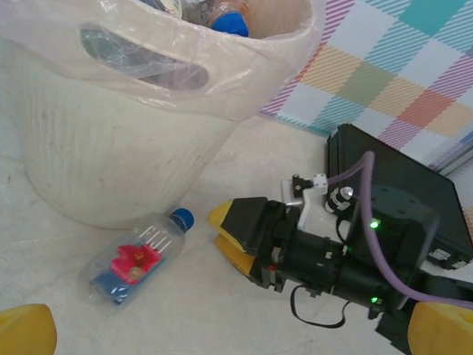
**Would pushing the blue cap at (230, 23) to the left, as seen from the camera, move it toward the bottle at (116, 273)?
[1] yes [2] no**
1

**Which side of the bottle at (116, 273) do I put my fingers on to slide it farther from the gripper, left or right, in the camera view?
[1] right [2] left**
1

